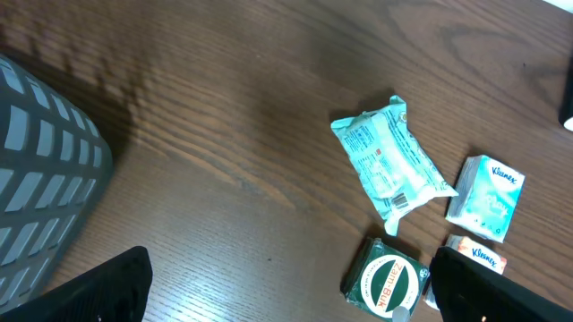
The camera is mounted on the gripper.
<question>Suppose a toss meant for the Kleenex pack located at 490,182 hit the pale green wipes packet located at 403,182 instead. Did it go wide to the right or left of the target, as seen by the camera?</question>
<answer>left</answer>
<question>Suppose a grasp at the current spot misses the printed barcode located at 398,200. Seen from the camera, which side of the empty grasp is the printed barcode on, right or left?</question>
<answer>right</answer>
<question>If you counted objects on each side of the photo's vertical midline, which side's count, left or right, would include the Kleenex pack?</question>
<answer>right</answer>
